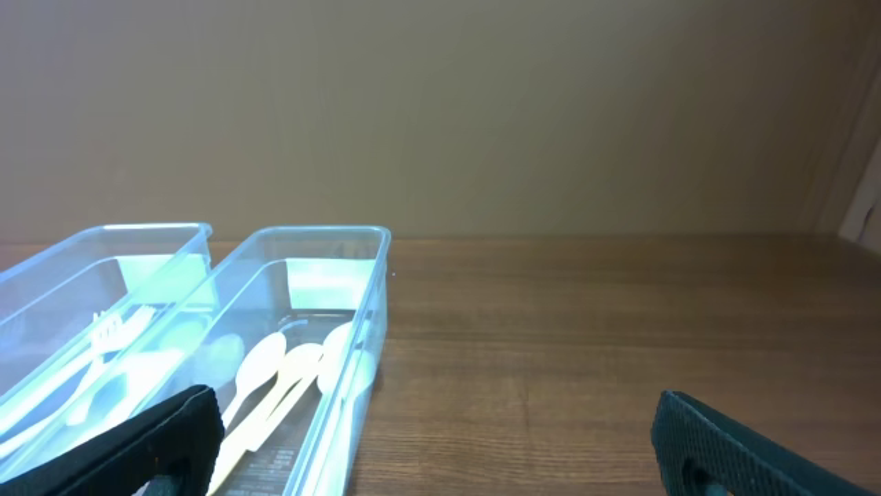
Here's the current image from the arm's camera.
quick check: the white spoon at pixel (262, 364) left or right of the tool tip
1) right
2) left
2) left
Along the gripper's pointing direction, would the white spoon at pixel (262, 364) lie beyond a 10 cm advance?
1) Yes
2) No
1) Yes
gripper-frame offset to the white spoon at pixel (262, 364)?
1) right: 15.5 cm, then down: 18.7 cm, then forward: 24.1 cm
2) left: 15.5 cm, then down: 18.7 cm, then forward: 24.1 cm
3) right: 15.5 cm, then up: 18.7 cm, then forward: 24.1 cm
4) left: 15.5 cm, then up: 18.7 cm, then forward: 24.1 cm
2) left: 15.5 cm, then down: 18.7 cm, then forward: 24.1 cm
